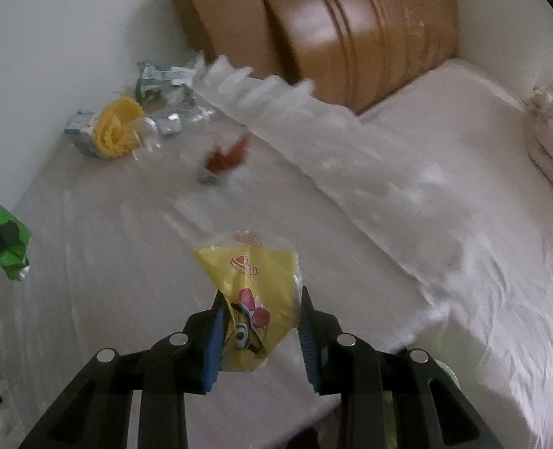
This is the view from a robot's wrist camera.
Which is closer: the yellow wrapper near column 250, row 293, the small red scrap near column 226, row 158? The yellow wrapper.
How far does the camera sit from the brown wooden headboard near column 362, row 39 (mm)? The depth is 474 mm.
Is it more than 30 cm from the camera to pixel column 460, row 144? yes
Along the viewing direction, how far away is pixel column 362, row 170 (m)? The depth is 0.209 m.
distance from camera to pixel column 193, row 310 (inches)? Close to 7.2 in.
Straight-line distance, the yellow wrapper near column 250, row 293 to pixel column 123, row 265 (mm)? About 184 mm apart.
